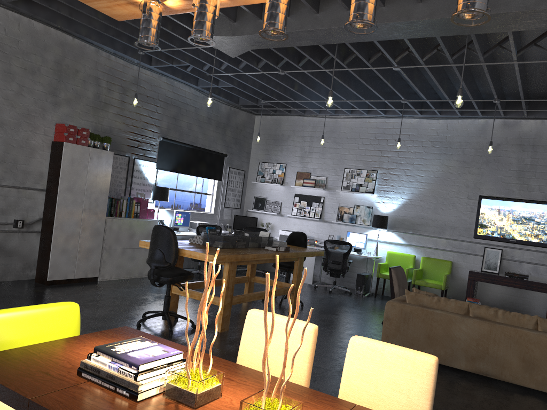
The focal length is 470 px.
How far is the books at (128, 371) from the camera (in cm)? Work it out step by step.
Edges: (87, 359), (183, 366)
Physical size: about 37.9 cm
Size in pixels = sqrt((183 - 87)^2 + (366 - 359)^2) = 96 px
Depth = focal length * physical size / size in pixels = 470 * 37.9 / 96 = 185.6 cm
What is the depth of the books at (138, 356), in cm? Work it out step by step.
Edges: (94, 348), (182, 358)
Physical size: about 35.0 cm
Size in pixels = sqrt((182 - 94)^2 + (358 - 348)^2) = 89 px
Depth = focal length * physical size / size in pixels = 470 * 35.0 / 89 = 184.8 cm
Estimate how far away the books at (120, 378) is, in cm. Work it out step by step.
Edges: (80, 367), (164, 383)
Physical size: about 33.6 cm
Size in pixels = sqrt((164 - 80)^2 + (383 - 367)^2) = 86 px
Depth = focal length * physical size / size in pixels = 470 * 33.6 / 86 = 183.6 cm
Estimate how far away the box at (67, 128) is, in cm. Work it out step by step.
Edges: (55, 127), (77, 130)
Physical size: about 33.0 cm
Size in pixels = sqrt((77 - 55)^2 + (130 - 127)^2) = 22 px
Depth = focal length * physical size / size in pixels = 470 * 33.0 / 22 = 705.0 cm
